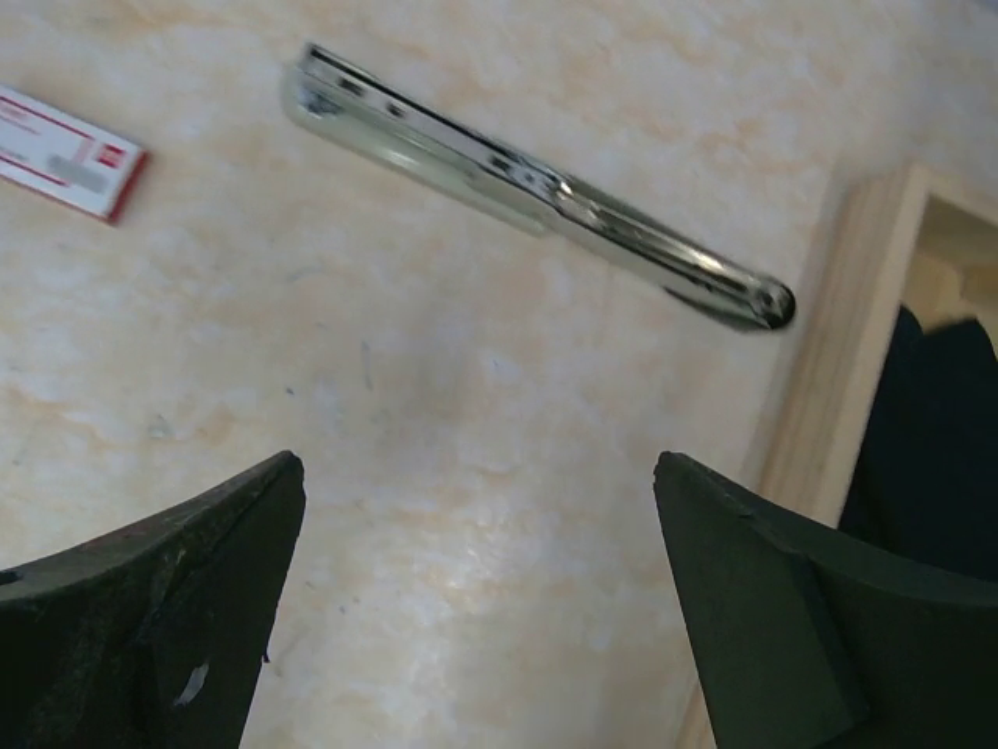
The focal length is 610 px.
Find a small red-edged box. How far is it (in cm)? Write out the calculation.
Location: (60, 156)
Edge pixels: (43, 194), (75, 119)
Apparent span = √((75 - 43)² + (194 - 119)²) = 82 px
True span ≈ 3.8 cm
Depth = focal length × true span / apparent span = 610 × 3.8 / 82 = 28.3 cm
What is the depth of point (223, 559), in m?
0.102
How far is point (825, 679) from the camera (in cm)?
7.5
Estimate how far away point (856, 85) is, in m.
0.376
